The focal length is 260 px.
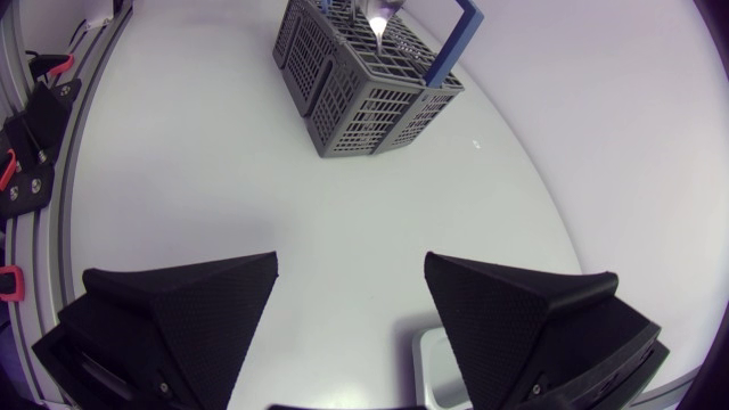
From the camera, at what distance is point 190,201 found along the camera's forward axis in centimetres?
19.8

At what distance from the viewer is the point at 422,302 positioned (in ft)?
0.81

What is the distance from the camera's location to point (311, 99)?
0.27 meters

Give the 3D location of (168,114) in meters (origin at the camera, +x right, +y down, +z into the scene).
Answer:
(-0.207, -0.086, 0.224)

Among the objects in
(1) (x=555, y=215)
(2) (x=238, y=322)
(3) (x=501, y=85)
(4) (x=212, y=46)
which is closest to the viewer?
(2) (x=238, y=322)

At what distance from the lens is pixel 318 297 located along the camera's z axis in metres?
0.21

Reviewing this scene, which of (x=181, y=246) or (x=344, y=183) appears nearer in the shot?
(x=181, y=246)

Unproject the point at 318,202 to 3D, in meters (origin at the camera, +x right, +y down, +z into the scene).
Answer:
(-0.035, 0.010, 0.254)

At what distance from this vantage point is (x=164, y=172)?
0.646ft

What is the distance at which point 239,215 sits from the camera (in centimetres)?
21.3

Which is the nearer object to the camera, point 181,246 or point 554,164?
point 181,246

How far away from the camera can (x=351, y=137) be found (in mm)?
261

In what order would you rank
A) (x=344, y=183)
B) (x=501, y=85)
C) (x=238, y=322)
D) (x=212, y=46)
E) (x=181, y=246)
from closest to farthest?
(x=238, y=322), (x=181, y=246), (x=344, y=183), (x=212, y=46), (x=501, y=85)

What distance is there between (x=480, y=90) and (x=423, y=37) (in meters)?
0.25

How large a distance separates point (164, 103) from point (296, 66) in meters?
0.17

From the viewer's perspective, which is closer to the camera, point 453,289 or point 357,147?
point 453,289

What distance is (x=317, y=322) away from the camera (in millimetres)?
196

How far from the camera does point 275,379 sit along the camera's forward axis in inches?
6.16

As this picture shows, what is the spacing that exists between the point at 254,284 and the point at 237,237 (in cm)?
14.1

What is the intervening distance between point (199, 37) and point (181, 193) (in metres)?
0.28

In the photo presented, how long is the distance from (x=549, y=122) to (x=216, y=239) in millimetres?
753

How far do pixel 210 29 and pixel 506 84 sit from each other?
0.74 m

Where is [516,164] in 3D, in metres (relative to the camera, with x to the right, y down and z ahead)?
(0.379, -0.064, 0.517)
